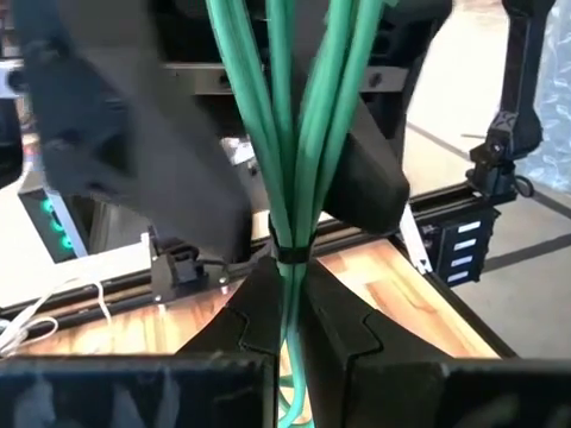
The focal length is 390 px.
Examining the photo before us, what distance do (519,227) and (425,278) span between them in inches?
67.85

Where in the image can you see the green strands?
(288, 143)

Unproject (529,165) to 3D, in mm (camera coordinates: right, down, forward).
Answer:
(1411, -279, 2340)

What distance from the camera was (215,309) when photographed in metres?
0.612

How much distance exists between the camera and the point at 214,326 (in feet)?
0.219

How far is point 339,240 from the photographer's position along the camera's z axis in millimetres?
721

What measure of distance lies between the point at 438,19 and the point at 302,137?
0.347 ft

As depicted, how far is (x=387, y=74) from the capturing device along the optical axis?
0.155 metres

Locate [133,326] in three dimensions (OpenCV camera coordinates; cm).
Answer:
(-24.2, 17.9, 59.4)

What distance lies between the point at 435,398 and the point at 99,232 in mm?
2135

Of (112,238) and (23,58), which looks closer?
(23,58)

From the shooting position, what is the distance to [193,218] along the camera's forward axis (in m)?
0.070

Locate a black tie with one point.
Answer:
(288, 252)

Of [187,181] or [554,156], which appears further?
[554,156]

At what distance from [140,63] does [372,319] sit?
0.069 metres

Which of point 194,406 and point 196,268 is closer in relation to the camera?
point 194,406

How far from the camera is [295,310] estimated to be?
9.4 centimetres

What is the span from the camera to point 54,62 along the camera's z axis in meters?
0.087

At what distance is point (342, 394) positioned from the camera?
6.4cm
